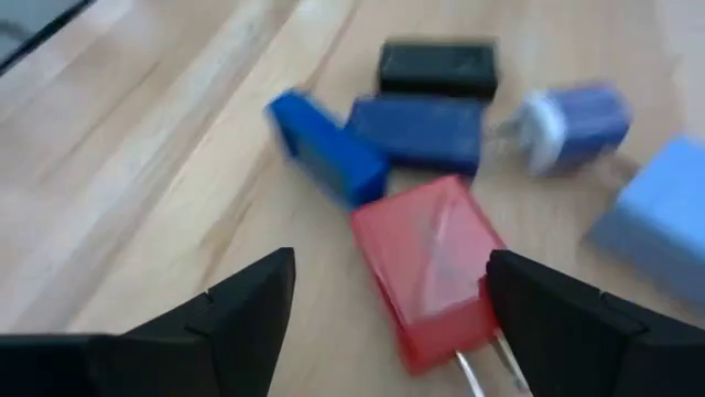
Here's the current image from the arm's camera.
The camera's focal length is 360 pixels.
A hand sweeping in sideways from the right side of the frame would come level with which one first, the black rectangle or the light-blue block at (657, 221)?
Answer:
the light-blue block
Would sliding the light-blue block at (657, 221) rightward in the image start closing the horizontal gap to the black rectangle?
Answer:
no
Would `dist(the light-blue block at (657, 221)) < dist(the black rectangle)` evaluate to true, with dist measured from the camera?
Answer:
yes
Suppose the black rectangle and the light-blue block at (657, 221) were aligned directly in front of the lens, one behind the other. Which would be hidden, the light-blue block at (657, 221) or the black rectangle?
Answer:
the black rectangle
